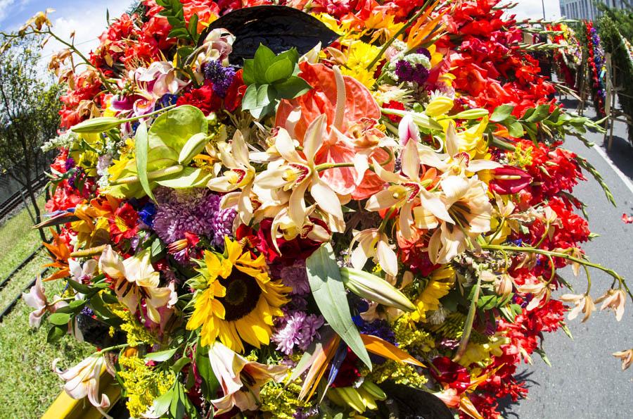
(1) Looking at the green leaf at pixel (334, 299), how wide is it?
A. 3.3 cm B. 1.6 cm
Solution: A. 3.3 cm
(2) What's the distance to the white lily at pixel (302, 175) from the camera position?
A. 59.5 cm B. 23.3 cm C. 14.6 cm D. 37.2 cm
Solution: A. 59.5 cm
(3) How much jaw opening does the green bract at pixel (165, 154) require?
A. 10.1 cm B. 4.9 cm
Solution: A. 10.1 cm
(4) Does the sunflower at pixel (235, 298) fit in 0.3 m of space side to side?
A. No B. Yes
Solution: B. Yes
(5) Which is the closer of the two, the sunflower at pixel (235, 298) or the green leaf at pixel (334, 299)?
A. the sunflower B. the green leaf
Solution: B. the green leaf
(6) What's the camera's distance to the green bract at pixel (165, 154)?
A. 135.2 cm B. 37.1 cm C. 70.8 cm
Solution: C. 70.8 cm
